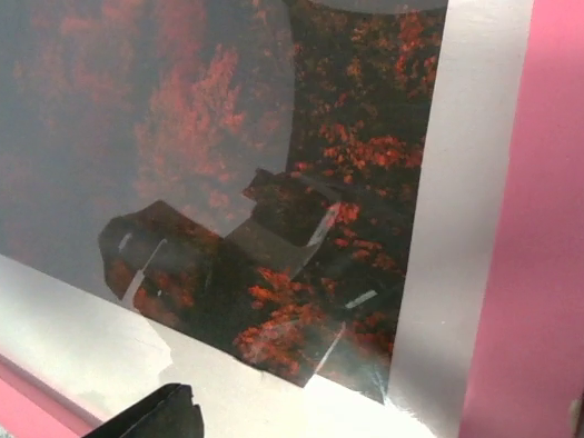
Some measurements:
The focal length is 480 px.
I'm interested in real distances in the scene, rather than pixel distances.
Next, the distance between the spot at pixel (577, 337) and the spot at pixel (257, 264).
Answer: 0.091 meters
checking depth order, the spot at pixel (336, 237) or the spot at pixel (22, 232) nearer the camera?
Answer: the spot at pixel (336, 237)
does the spot at pixel (486, 100) sit further than 0.13 meters away from the lens
Answer: no
How far is the spot at pixel (235, 188) from where the picture was taken?
Answer: 0.151 meters
